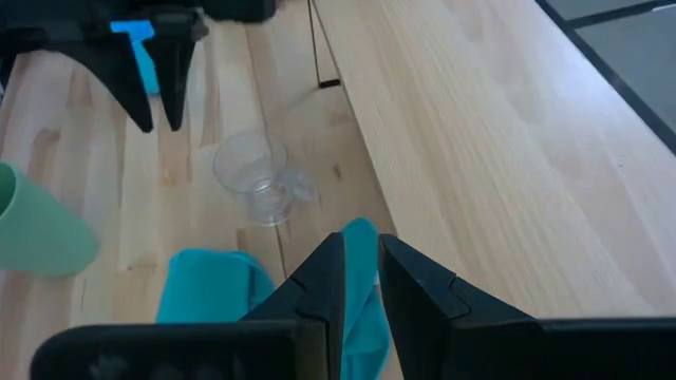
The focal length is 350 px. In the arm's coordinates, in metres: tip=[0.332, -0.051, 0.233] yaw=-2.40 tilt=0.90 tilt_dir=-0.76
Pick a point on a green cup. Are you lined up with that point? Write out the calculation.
Green cup: at (48, 239)
Spot straight below the gripper: (367, 336)
Offset right in the picture ≈ -0.294 m
Offset up in the picture ≈ 0.080 m
Picture right, in the arm's axes = (cos(yaw), sin(yaw)) = (cos(-2.40), sin(-2.40)) = (-0.737, -0.675)
Picture up, in the arm's axes = (-sin(yaw), cos(yaw)) = (0.675, -0.737)
Move = offset right × picture right + offset up × picture up = -0.294 × (-0.737, -0.675) + 0.080 × (0.675, -0.737) = (0.271, 0.139) m
Goal = tip + move = (0.332, -0.051) + (0.271, 0.139) = (0.603, 0.088) m
Distance to move = √(0.271² + 0.139²) = 0.305 m
Lined up (within 0.02 m)? 0.305 ≥ 0.02, so no
